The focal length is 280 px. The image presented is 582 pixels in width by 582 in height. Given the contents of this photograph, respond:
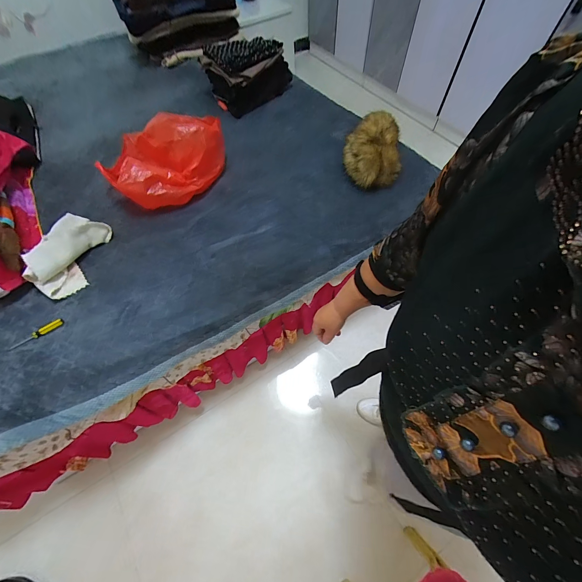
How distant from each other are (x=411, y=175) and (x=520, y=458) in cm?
100.4

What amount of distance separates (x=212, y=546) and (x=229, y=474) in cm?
20.1

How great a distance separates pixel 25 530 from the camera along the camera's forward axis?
2.978ft

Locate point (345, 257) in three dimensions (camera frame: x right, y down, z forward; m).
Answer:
(0.182, -0.112, 0.924)

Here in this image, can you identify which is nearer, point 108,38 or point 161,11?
point 161,11

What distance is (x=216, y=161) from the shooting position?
103.0 cm

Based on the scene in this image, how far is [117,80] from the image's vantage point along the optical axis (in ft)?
4.535

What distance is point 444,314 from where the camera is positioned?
0.212 metres

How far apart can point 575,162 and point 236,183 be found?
40.49 inches

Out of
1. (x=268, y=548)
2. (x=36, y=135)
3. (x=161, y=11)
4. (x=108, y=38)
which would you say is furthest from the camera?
(x=108, y=38)

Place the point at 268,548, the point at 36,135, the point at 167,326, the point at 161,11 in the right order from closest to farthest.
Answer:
1. the point at 167,326
2. the point at 268,548
3. the point at 36,135
4. the point at 161,11

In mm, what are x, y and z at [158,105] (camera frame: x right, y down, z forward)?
(-645, -905, 1354)

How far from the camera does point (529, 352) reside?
0.162 meters

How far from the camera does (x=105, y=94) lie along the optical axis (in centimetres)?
134.4

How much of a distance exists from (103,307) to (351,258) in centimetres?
76.6

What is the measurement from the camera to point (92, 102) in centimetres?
131.8

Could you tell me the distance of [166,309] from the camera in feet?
2.574

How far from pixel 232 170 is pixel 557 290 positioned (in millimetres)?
1101

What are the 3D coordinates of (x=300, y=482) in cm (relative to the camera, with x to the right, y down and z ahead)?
(3.3, 68.2, 98.9)

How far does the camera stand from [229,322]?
0.820 meters

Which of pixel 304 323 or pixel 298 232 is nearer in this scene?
pixel 298 232

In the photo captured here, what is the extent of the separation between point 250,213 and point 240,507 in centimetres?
101.5

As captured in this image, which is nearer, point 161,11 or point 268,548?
point 268,548
